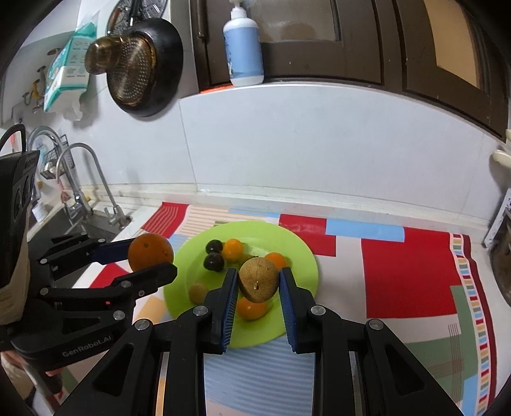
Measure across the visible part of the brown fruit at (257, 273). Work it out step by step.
Physical size ≈ 2.8 cm
Opposite edges: (256, 303), (259, 256)
Size in pixels = √((259 - 256)² + (303 - 256)²) = 47 px
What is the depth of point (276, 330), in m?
0.192
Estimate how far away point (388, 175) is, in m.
0.274
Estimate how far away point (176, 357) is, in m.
0.047
